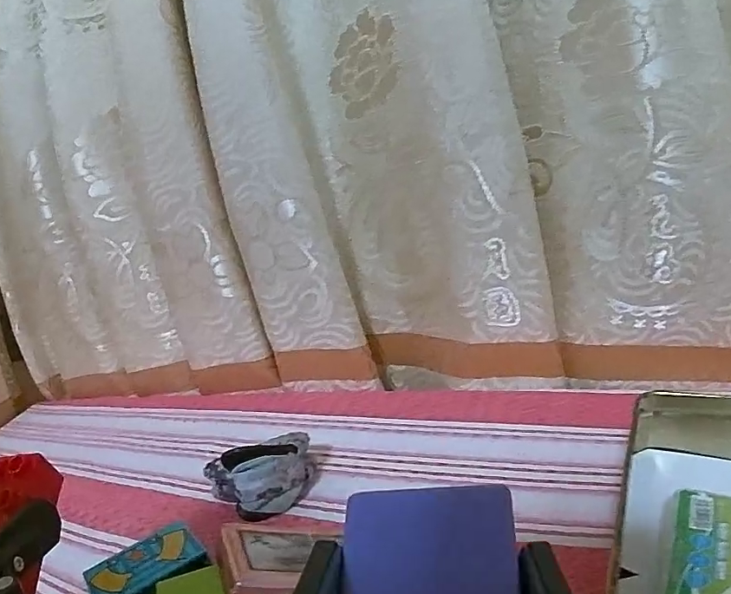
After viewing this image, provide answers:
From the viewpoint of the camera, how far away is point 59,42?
43.6 centimetres

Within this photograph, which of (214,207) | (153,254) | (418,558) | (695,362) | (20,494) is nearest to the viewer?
(418,558)

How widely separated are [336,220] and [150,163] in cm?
17.2

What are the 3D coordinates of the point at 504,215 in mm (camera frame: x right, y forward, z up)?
(95, 363, 59)

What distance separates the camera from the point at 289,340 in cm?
45.2

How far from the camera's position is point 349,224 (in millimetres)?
446

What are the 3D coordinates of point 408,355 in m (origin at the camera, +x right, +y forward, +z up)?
(0.037, 0.452, -0.049)

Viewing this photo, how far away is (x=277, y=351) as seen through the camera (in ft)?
1.524

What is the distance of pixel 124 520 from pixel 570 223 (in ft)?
1.228

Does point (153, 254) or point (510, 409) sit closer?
point (510, 409)

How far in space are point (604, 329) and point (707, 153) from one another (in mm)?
157

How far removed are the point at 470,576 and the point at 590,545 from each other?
164 mm

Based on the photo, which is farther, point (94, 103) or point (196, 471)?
point (94, 103)

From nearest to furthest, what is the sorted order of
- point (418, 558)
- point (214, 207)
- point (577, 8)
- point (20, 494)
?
1. point (418, 558)
2. point (20, 494)
3. point (577, 8)
4. point (214, 207)

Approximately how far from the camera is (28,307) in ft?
1.853

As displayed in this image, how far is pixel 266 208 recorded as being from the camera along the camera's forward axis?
40.8 cm

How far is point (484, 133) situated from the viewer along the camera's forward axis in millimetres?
348

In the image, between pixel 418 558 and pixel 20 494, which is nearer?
pixel 418 558

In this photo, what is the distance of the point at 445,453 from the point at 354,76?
0.293m

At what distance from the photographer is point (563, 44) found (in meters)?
0.326

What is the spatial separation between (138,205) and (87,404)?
24.6 cm

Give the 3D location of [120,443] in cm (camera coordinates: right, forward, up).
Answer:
(-22.5, 43.2, -12.0)

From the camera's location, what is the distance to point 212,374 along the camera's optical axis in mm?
496
